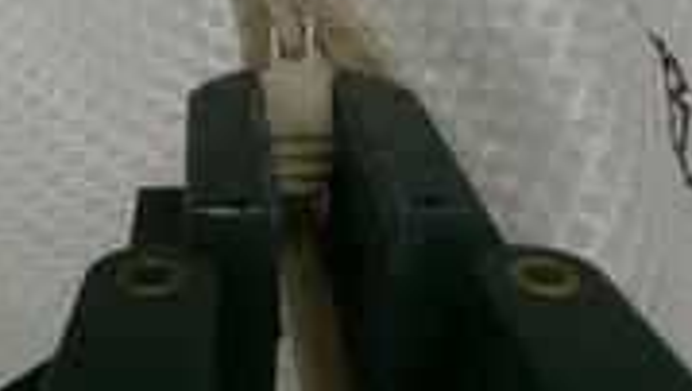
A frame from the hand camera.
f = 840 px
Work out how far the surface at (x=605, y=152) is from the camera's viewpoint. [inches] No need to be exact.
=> 5 in
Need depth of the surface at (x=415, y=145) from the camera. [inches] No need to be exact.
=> 3 in
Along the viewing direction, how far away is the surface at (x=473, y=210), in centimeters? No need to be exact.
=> 8 cm
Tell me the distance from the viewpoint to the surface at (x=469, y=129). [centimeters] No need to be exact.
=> 11 cm
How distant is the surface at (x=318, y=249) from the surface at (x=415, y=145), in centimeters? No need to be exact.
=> 2 cm
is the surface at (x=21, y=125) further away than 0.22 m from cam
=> no
